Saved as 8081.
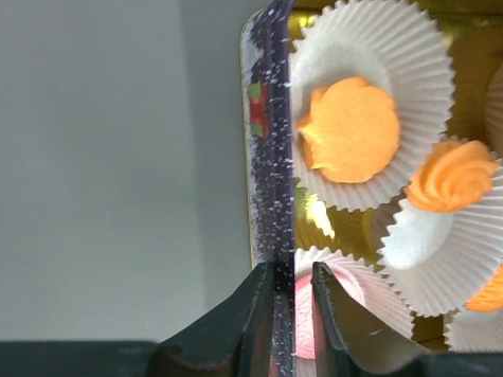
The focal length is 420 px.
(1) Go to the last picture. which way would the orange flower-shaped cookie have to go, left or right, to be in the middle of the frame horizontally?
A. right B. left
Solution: B.
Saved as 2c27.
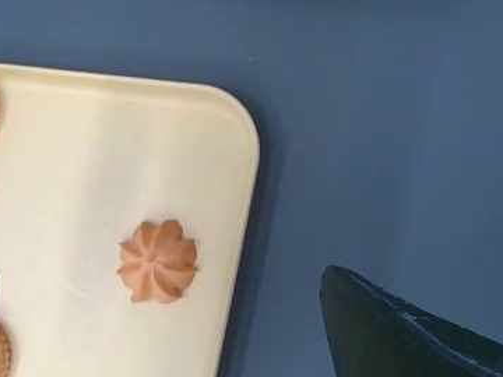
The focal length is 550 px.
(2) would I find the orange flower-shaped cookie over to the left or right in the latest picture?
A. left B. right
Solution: A.
